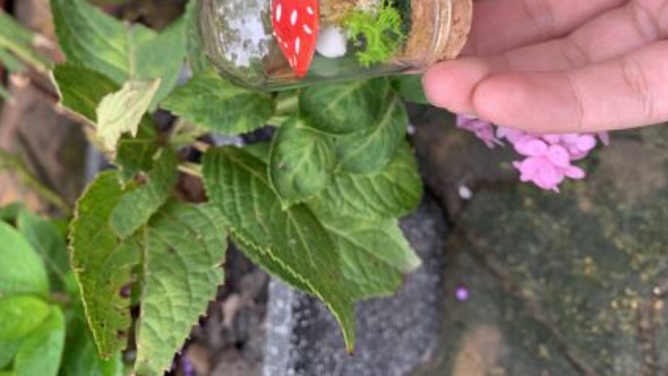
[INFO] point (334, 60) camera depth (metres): 0.279
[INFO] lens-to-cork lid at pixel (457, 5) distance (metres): 0.274
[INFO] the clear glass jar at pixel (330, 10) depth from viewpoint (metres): 0.270
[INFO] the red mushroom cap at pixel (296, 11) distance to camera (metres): 0.267
